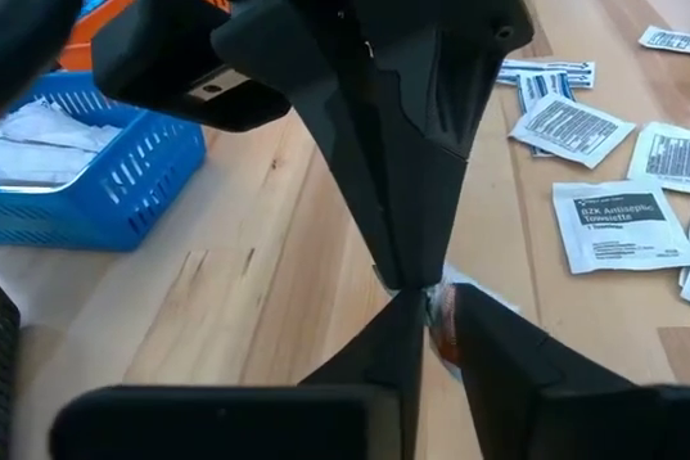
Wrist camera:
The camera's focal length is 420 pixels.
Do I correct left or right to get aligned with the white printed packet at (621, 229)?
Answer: Right.
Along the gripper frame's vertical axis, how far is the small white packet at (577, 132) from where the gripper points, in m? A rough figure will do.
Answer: 0.03 metres up.
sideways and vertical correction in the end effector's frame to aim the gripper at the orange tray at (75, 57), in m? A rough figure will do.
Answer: 0.26 metres to the left and 0.07 metres up.
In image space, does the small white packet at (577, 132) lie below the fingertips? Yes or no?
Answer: No.
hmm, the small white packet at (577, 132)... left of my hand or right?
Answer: Right.
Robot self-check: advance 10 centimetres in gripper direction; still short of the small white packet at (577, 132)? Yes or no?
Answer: Yes.
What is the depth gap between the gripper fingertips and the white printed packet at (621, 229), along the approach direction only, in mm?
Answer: 86 millimetres.
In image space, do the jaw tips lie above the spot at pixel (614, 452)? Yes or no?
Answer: Yes.
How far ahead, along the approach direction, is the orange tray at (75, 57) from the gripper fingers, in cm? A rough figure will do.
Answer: 24 centimetres.
